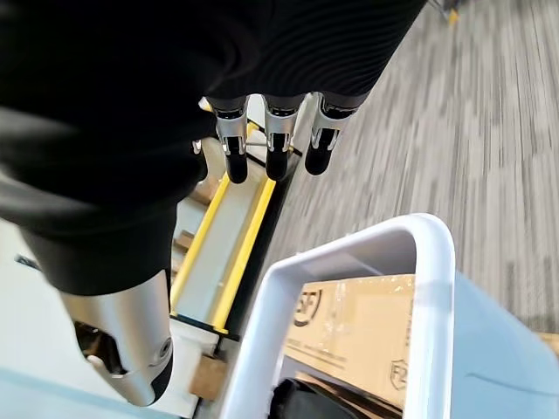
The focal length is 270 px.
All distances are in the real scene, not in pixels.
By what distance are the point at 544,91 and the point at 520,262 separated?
0.448 meters

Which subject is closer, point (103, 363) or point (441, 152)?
point (103, 363)

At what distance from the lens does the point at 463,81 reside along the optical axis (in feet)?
3.032

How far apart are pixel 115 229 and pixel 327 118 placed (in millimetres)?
106

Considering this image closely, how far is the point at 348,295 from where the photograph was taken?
35.8 cm

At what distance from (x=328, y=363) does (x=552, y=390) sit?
0.769ft

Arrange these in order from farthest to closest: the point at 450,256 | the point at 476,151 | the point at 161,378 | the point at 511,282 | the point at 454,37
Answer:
the point at 454,37 > the point at 476,151 > the point at 511,282 > the point at 450,256 > the point at 161,378

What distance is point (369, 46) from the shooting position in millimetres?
67

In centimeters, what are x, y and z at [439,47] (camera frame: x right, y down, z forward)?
(70.3, -71.6, 111.6)

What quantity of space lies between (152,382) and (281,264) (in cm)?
41.9

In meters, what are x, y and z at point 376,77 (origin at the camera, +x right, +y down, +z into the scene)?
(0.032, -0.043, 0.081)

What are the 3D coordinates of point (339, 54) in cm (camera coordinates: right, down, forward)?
(1.8, -4.2, 6.8)

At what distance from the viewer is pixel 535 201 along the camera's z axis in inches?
23.13

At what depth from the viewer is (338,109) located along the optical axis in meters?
0.116

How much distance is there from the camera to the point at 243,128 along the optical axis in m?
0.151

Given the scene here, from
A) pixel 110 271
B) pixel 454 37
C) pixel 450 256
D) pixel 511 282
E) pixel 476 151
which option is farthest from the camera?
pixel 454 37

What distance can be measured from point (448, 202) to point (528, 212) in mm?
202

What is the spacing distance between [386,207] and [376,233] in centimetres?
76.0

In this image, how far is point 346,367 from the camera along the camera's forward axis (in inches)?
12.40

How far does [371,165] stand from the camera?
47.06 inches

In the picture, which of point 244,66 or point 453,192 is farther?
point 453,192

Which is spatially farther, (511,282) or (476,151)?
(476,151)

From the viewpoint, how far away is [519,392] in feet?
0.827
